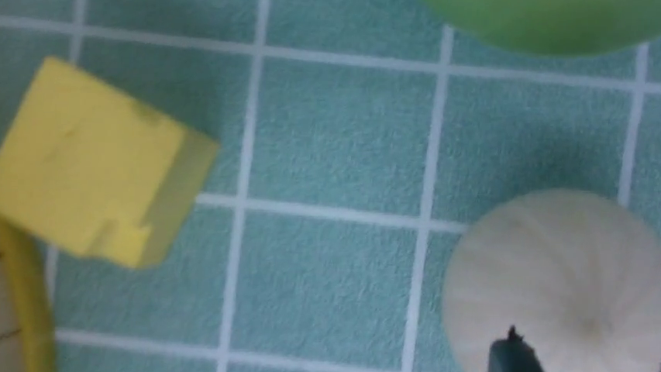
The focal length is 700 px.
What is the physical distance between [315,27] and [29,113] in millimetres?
74

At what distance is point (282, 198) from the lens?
0.608ft

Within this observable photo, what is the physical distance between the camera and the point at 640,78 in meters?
0.18

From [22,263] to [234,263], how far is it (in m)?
0.05

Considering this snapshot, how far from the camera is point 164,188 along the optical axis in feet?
0.52

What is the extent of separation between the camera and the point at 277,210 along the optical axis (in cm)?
18.5

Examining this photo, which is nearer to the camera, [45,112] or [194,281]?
[45,112]

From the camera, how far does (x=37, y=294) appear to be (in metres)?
0.18

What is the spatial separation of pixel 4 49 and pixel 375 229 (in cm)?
11.3

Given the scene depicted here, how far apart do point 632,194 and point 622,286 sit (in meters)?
0.04

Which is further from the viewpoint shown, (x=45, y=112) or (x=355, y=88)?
(x=355, y=88)

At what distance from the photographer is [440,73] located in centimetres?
18.3

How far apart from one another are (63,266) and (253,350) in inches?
2.23

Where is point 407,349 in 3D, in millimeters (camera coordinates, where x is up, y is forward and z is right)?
(-42, 181, 20)

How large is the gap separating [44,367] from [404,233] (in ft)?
0.33

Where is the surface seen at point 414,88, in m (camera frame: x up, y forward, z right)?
(0.025, 0.184, 0.022)

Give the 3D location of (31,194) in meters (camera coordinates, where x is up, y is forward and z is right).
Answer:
(-0.002, 0.155, -0.066)

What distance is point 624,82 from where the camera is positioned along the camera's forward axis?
0.588 ft

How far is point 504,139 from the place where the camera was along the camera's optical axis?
0.18m

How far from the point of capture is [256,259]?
0.18 meters

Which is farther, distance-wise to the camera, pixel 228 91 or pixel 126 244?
pixel 228 91
